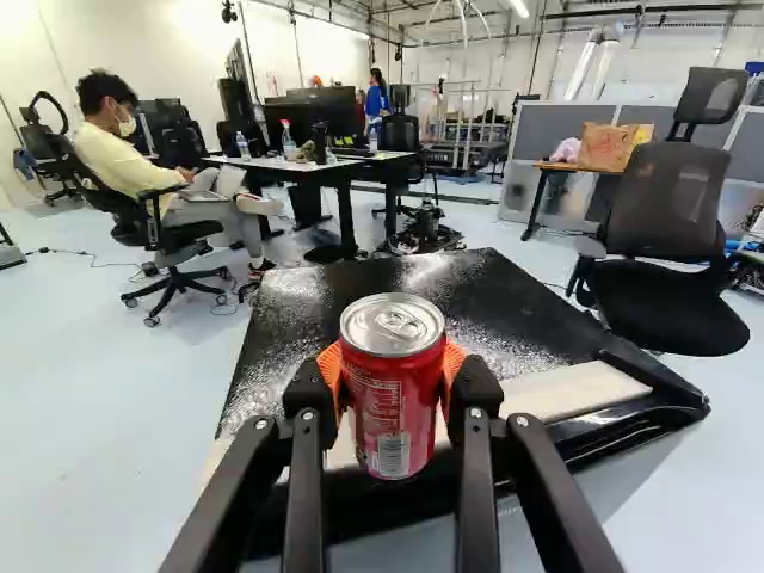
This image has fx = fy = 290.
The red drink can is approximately 0.05 metres in width.
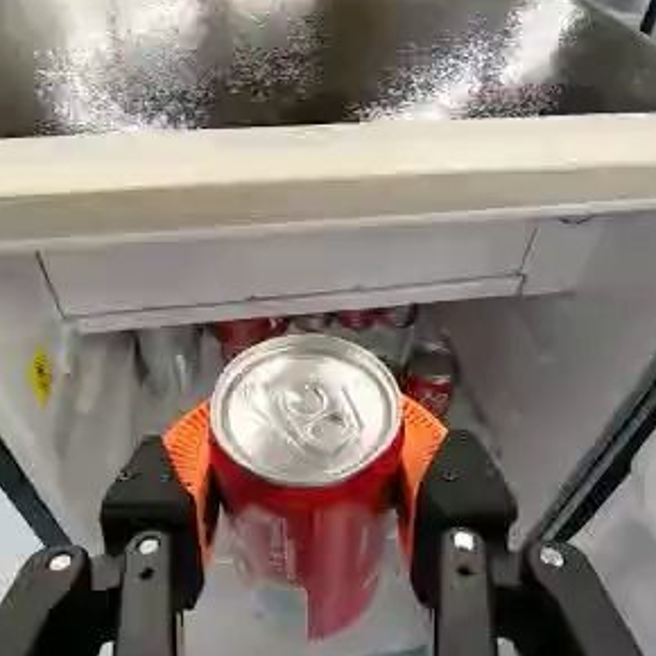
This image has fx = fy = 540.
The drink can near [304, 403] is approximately 0.05 metres in width.
